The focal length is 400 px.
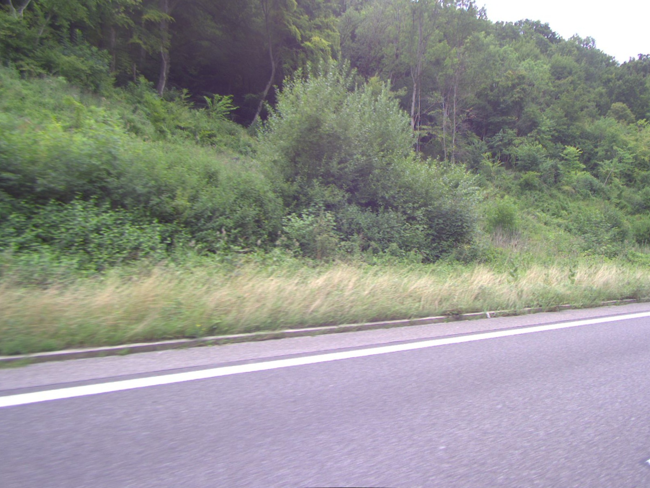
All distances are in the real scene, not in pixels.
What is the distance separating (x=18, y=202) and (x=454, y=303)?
9.48 meters

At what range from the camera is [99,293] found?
21.2 ft

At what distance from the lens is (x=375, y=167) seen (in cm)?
1460

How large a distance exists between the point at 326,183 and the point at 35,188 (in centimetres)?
877

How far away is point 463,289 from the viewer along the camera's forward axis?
946 cm

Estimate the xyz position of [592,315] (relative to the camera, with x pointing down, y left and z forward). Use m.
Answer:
(1.58, -6.15, 8.82)

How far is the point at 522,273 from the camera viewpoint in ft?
40.8

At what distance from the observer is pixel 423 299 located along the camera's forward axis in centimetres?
865

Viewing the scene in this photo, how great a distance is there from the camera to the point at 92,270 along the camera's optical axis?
8.09 meters

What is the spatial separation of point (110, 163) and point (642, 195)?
7087 centimetres

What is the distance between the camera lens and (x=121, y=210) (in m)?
9.89

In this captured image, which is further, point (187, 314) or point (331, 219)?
point (331, 219)

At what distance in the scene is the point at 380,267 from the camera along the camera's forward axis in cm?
1140

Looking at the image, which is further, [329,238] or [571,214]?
[571,214]

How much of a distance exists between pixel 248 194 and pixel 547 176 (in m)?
61.3

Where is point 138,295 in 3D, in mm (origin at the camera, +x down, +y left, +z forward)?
(755, 2862, 6356)

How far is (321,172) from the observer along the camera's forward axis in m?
14.9

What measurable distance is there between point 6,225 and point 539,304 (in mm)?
11887

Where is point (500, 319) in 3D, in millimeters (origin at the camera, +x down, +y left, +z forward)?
(1564, -3827, 8463)

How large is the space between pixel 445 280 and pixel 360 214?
4574 mm

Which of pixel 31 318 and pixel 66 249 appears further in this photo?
pixel 66 249

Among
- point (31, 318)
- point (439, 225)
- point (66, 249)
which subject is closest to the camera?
point (31, 318)

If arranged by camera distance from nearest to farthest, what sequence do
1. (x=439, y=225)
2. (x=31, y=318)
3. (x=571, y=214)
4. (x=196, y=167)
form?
(x=31, y=318) → (x=196, y=167) → (x=439, y=225) → (x=571, y=214)
